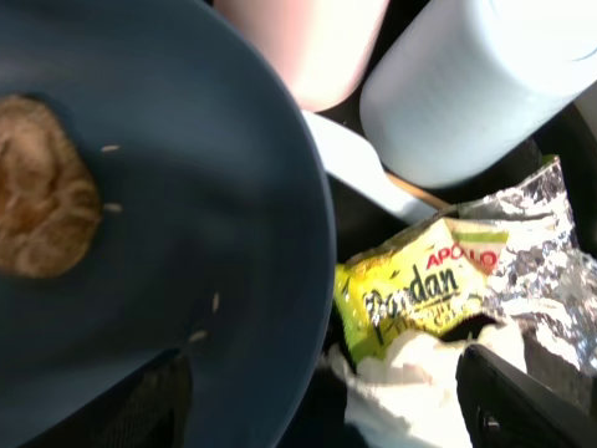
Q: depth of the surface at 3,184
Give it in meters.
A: 0.142 meters
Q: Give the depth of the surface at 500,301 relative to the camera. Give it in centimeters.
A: 17.1 centimeters
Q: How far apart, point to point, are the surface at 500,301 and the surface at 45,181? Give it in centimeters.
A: 18.4 centimeters
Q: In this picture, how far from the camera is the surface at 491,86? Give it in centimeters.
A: 12.5 centimeters
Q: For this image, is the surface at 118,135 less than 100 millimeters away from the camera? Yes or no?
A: No
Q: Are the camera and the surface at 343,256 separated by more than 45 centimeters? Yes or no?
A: No
